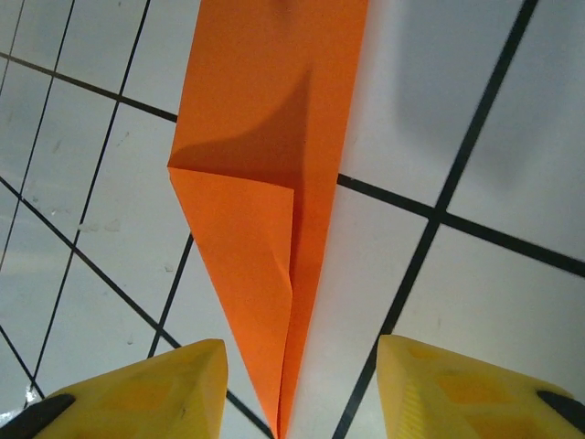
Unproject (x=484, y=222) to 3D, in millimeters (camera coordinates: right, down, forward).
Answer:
(57, 0, 105)

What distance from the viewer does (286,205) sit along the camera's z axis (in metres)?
0.14

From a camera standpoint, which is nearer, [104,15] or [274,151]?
[274,151]

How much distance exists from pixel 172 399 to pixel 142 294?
13.9 cm

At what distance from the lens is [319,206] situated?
0.13m

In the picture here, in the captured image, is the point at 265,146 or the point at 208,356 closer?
the point at 208,356

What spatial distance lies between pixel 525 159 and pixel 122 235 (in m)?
0.19

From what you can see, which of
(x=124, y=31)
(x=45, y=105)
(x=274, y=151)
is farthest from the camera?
(x=45, y=105)

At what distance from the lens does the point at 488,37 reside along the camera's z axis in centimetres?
10.9

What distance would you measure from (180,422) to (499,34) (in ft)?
0.43

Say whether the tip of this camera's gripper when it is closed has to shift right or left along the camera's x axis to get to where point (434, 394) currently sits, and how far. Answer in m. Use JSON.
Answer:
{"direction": "right", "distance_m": 0.023}

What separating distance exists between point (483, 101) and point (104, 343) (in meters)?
0.22

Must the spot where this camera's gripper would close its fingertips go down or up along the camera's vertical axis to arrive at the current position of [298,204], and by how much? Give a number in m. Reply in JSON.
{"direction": "up", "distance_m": 0.042}

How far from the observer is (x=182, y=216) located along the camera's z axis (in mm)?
178

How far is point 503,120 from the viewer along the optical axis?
0.10m

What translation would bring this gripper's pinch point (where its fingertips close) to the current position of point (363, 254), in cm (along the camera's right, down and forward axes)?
(2.3, -2.4, 3.2)

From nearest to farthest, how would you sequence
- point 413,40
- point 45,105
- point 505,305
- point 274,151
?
1. point 505,305
2. point 413,40
3. point 274,151
4. point 45,105

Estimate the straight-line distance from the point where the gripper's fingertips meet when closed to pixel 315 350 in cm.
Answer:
4.1

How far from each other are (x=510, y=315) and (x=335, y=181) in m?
0.07

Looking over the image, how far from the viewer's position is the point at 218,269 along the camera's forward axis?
0.522ft

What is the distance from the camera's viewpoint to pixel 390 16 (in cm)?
12.7

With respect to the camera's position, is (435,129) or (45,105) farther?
(45,105)

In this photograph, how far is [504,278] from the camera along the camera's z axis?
101mm

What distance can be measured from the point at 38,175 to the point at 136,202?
0.429 ft

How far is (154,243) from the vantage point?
0.616ft

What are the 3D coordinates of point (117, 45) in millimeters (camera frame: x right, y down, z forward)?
(-111, -113, 227)

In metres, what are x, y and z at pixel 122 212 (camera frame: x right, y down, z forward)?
(-0.098, -0.006, 0.207)
